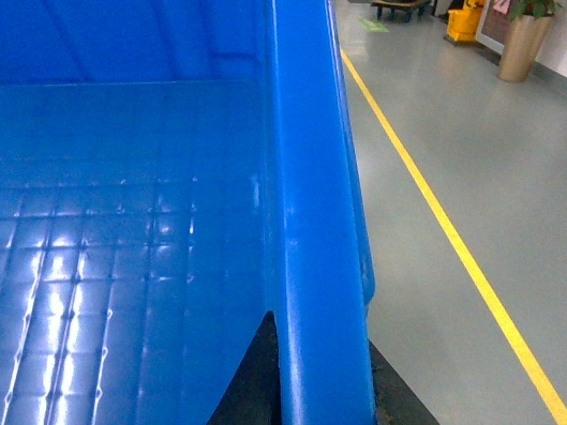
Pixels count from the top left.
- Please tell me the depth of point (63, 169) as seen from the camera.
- ~0.279m
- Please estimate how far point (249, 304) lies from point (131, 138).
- ~0.141m
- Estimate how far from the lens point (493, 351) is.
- ~1.450m
